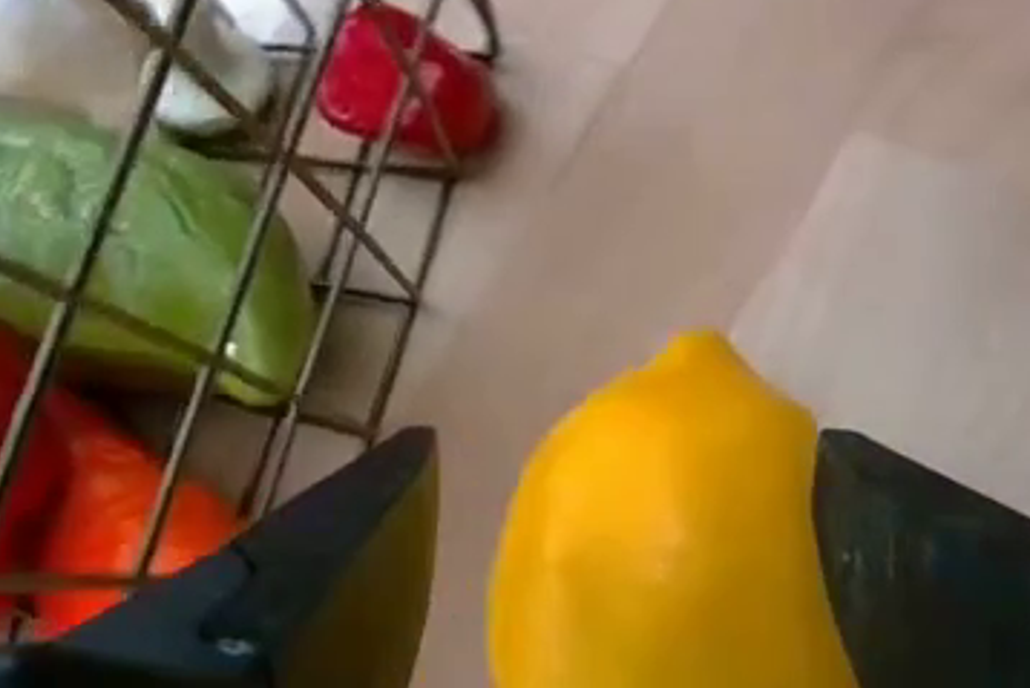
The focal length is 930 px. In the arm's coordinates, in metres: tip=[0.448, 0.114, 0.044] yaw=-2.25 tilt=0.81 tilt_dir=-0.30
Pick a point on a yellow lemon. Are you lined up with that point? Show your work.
Yellow lemon: pixel (680, 574)
Spot straight below the gripper: (612, 486)
Error right in the picture ≈ 0.008 m
Error up in the picture ≈ -0.010 m
Picture right, in the arm's axes = (cos(yaw), sin(yaw)) = (cos(-2.25), sin(-2.25)) = (-0.628, -0.778)
Picture up, in the arm's axes = (-sin(yaw), cos(yaw)) = (0.778, -0.628)
Move = error right × picture right + error up × picture up = 0.008 × (-0.628, -0.778) + (-0.010) × (0.778, -0.628) = (-0.013, 0.000) m
Target = tip + move = (0.448, 0.114) + (-0.013, 0.000) = (0.435, 0.114) m
Distance to move = √((-0.013)² + 0.000²) = 0.013 m
Lined up (within 0.02 m)? 0.013 < 0.02, so yes
